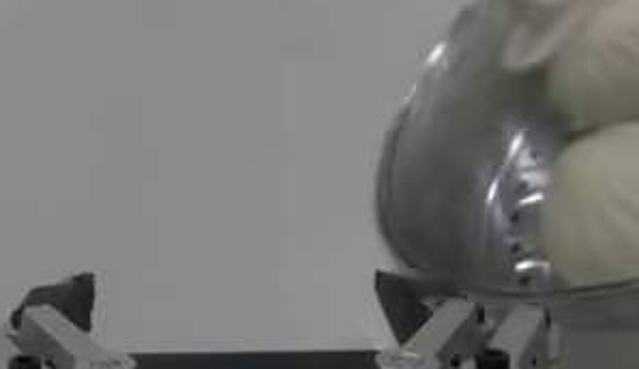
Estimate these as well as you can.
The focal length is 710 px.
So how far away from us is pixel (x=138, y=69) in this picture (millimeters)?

564mm

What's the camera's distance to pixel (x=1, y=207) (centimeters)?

56.4cm

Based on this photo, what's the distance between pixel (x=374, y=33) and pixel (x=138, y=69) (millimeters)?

202mm

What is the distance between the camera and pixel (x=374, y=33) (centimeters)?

60.7cm

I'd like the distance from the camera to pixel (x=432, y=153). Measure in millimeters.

379mm

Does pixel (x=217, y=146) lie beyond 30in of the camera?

Nope

